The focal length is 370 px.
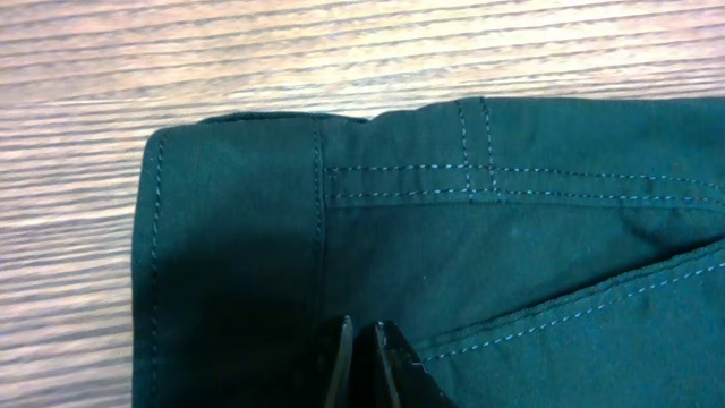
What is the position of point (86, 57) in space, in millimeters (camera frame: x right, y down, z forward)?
(-94, -50, 122)

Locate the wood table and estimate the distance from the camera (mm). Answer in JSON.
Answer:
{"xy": [170, 68], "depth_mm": 125}

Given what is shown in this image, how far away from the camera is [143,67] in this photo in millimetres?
123

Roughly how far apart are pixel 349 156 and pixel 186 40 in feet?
0.233

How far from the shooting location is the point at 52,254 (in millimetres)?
102

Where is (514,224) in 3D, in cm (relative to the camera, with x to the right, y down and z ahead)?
(5.4, 0.7, 13.3)

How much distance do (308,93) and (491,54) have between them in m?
0.073

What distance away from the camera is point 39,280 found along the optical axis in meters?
0.100

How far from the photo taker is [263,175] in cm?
12.1

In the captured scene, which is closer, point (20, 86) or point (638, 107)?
point (20, 86)

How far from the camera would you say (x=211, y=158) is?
11.7 cm

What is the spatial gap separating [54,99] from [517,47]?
165 millimetres

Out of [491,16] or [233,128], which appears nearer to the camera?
[233,128]

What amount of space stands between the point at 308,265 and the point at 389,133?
0.177 ft

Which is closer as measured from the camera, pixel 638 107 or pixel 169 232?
pixel 169 232

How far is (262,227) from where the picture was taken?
0.120 meters

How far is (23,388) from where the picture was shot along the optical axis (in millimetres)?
92

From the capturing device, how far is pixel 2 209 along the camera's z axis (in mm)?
104
